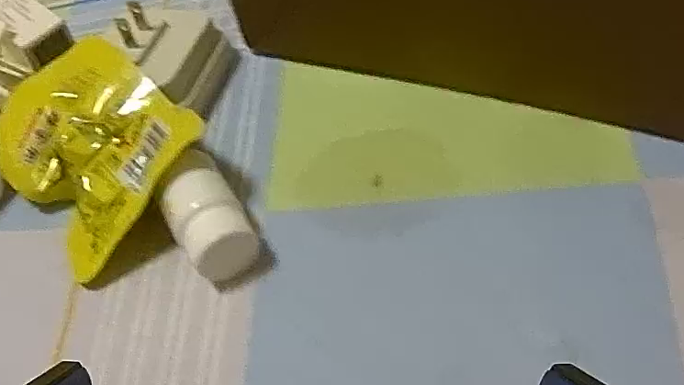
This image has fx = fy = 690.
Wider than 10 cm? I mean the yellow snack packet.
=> No
